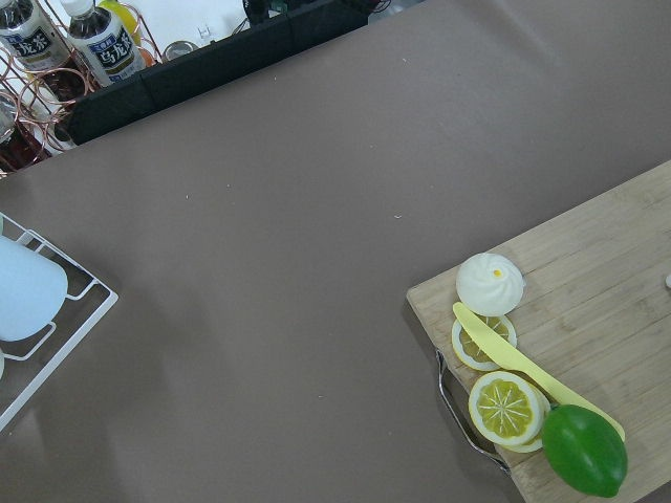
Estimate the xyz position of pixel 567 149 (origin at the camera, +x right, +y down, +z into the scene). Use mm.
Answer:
(256, -116, 538)

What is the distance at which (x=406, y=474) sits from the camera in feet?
1.369

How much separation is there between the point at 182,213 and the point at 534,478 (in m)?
0.422

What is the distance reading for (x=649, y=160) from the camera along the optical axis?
1.728 feet

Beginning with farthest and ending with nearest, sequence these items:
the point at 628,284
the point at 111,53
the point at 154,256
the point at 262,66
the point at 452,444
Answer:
the point at 262,66 → the point at 111,53 → the point at 154,256 → the point at 628,284 → the point at 452,444

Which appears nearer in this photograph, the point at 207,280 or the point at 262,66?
the point at 207,280

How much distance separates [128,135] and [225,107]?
119 millimetres

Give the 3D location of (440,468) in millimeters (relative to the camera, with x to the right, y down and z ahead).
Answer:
(90, 184, 417)

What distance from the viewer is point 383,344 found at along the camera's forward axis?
463 millimetres

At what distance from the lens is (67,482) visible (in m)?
0.429

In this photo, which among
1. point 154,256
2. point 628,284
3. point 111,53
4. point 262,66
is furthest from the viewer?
point 262,66

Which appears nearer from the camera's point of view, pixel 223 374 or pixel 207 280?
pixel 223 374

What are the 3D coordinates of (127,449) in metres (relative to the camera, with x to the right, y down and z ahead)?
(-0.187, 0.175, 0.437)

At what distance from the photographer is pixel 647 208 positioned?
1.602 ft

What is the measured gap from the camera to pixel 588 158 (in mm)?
532

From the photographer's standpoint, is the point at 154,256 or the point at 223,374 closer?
the point at 223,374

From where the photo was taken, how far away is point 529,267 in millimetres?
469

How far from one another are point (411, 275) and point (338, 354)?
10.8cm

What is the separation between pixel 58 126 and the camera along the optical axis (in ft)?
2.070

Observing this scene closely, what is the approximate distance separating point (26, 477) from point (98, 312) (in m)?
0.156

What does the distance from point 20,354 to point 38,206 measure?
169 millimetres

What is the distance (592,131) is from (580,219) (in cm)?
12.6

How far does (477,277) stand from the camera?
43.1 cm
